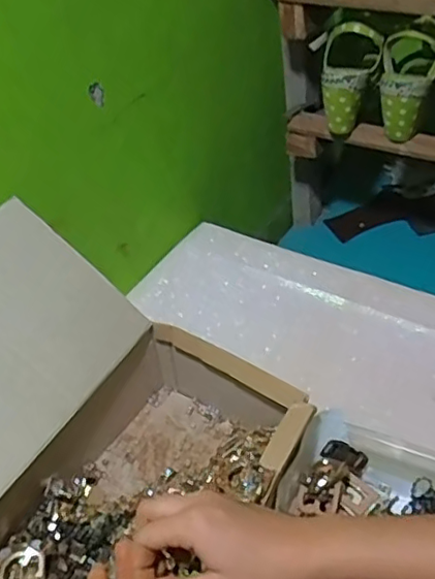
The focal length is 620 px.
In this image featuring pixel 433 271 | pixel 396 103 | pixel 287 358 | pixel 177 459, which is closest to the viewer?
pixel 177 459

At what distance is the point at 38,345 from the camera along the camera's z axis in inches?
23.58

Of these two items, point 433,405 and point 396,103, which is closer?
point 433,405

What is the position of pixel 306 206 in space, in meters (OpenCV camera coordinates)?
(0.163, -0.151, 1.127)

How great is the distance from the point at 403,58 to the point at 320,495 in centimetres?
66.9

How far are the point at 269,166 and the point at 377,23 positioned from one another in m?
0.337

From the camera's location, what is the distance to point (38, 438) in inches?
22.35

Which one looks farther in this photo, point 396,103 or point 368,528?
point 396,103

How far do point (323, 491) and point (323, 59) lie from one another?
601 millimetres

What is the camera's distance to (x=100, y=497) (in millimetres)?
636

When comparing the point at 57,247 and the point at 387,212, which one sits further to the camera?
the point at 387,212

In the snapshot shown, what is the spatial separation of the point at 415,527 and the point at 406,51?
0.746 metres

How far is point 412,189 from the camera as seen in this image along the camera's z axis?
119.0 centimetres

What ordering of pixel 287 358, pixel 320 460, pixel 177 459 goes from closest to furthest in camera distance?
pixel 320 460, pixel 177 459, pixel 287 358

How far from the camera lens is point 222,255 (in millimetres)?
879

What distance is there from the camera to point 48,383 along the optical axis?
59.1 cm

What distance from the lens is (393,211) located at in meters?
1.147

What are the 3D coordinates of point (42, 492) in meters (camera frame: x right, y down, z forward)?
(-0.163, 0.190, 0.589)

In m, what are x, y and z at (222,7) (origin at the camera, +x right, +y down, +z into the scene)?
(0.008, -0.406, 0.888)

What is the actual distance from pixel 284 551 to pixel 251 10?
0.787m

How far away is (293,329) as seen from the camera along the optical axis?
2.466 feet

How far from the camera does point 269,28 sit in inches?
37.25

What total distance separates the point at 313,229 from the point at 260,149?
17.5cm
